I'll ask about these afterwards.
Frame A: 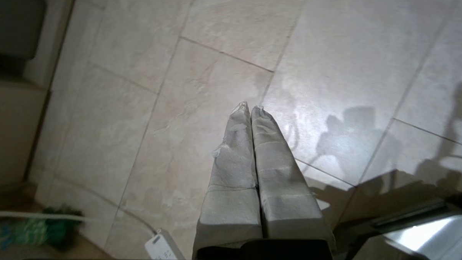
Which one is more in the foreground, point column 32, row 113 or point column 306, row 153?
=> Point column 306, row 153
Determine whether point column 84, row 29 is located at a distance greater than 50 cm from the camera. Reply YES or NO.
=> YES
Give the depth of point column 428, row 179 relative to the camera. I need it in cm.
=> 62.4 cm
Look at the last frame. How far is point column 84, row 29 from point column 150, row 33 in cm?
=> 30.1 cm
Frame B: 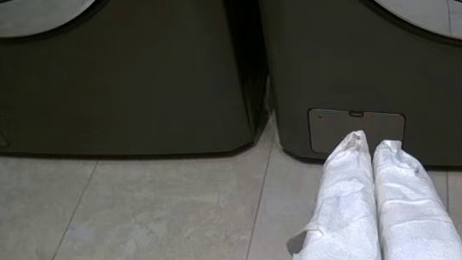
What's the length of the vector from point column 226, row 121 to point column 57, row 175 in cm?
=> 35.5 cm
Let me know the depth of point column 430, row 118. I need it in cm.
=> 87.3 cm
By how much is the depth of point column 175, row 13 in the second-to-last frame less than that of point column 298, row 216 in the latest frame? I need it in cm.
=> 14.1 cm
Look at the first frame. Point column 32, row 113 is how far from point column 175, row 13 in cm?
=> 72.8 cm
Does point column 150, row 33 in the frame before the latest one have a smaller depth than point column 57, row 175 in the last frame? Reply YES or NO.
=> YES
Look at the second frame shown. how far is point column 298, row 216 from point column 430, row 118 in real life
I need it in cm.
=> 28.1 cm
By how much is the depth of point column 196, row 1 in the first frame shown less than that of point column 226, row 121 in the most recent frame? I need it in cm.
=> 21.5 cm
